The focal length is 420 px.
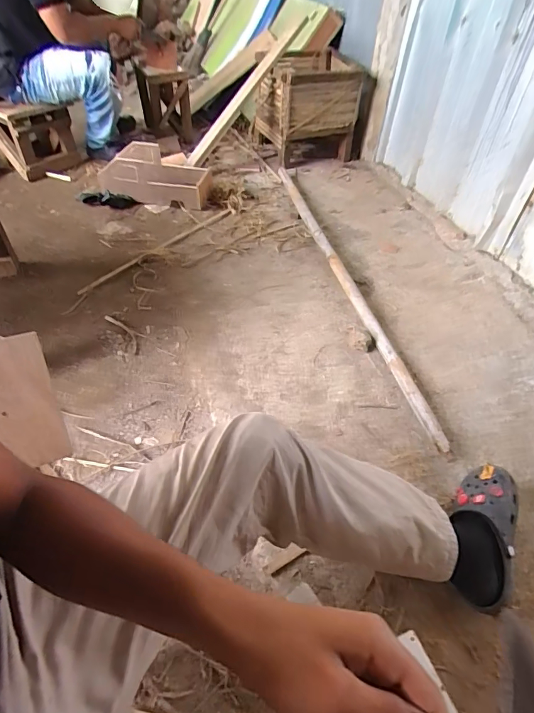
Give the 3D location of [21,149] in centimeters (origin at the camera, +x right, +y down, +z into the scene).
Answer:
(-97.8, -82.3, 167.3)

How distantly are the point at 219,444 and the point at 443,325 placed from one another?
2.913ft

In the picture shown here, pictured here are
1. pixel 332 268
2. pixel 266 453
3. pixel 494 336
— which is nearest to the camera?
pixel 266 453

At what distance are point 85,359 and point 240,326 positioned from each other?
1.359 ft

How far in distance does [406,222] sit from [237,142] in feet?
3.286

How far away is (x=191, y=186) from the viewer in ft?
5.288

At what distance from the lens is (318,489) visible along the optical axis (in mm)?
599

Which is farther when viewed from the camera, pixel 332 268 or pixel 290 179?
pixel 290 179

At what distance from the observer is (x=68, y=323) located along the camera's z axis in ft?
3.833

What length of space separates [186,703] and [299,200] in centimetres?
155.0

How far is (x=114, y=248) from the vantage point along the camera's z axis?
4.607ft

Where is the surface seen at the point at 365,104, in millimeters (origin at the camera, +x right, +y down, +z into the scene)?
(438, -1116, 1856)

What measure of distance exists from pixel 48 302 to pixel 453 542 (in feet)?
3.784

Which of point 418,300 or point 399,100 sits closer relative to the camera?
point 418,300

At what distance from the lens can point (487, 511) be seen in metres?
0.727

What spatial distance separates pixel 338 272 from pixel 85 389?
0.833m

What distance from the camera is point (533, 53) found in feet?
3.944

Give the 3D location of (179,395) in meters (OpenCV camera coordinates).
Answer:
(-0.211, 0.093, 1.009)

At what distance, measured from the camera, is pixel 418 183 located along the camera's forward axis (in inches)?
70.49

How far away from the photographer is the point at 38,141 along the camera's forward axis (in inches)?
71.65

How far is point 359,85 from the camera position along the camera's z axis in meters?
1.800

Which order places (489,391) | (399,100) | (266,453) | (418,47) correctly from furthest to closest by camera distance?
(399,100), (418,47), (489,391), (266,453)

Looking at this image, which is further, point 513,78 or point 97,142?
point 97,142
